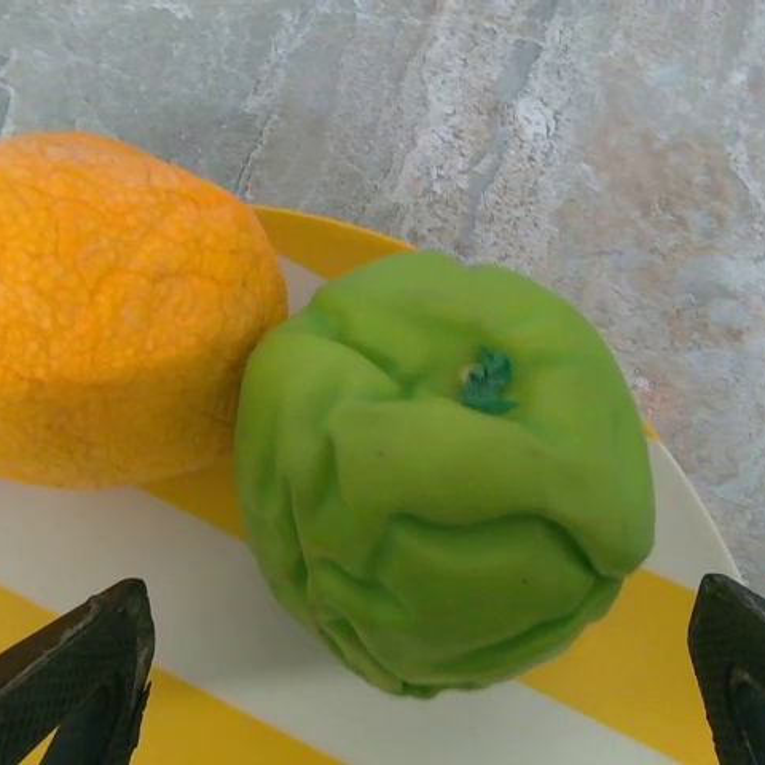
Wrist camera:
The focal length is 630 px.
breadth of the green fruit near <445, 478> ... 0.06 m
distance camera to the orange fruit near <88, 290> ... 0.09 m
